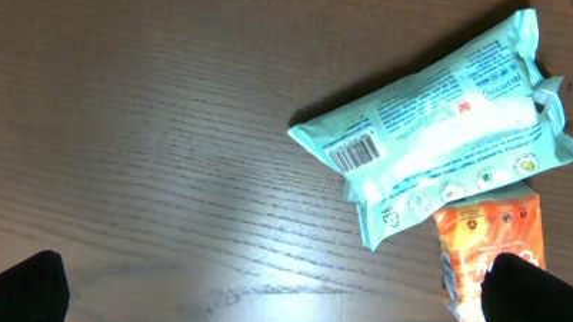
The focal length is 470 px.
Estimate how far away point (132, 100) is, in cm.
25.8
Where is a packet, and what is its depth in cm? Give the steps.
Pixel: (487, 223)
Edges: (444, 262), (543, 248)
Span in pixels = √((543 − 444)² + (262 − 248)²) = 100 px
Real span ≈ 4.9 cm
Depth = focal length × real span / span in pixels = 470 × 4.9 / 100 = 23.0 cm
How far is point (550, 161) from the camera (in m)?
0.228
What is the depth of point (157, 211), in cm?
27.6
